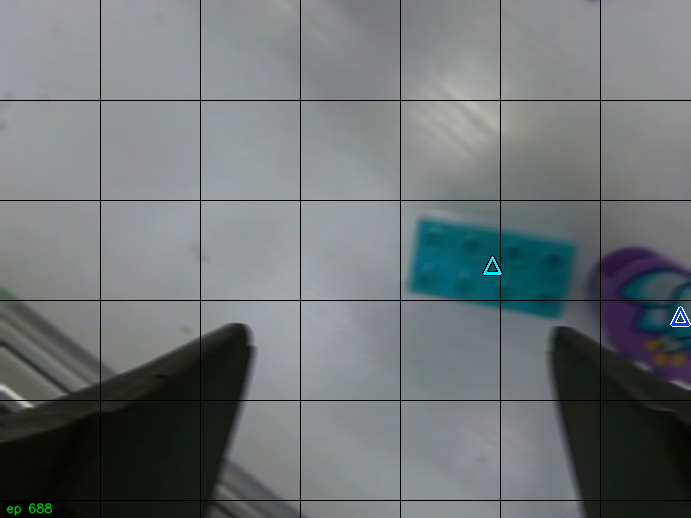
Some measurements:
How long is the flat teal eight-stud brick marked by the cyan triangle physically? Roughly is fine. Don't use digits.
Sixty-three millimetres.
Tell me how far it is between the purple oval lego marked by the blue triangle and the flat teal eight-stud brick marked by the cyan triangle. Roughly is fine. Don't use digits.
Seventy-two millimetres.
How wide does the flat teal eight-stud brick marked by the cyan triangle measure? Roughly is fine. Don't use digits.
Thirty millimetres.
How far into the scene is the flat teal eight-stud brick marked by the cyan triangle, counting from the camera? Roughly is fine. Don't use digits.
Two hundred eleven millimetres.
